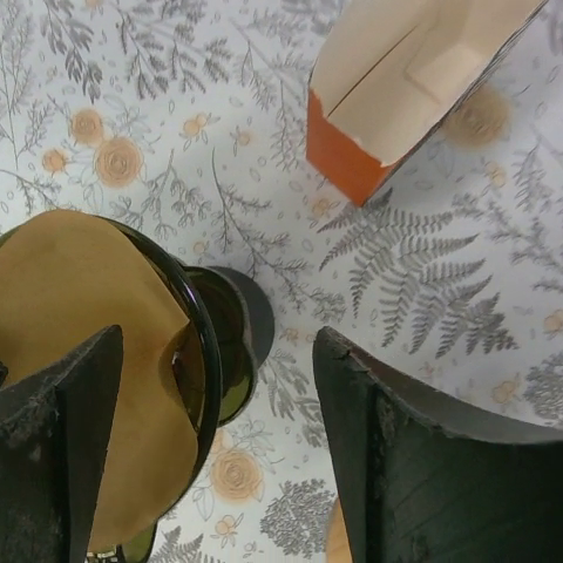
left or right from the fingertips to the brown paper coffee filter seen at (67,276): left
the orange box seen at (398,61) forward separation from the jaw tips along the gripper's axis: 10 in
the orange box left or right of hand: right
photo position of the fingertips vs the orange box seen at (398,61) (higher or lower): lower
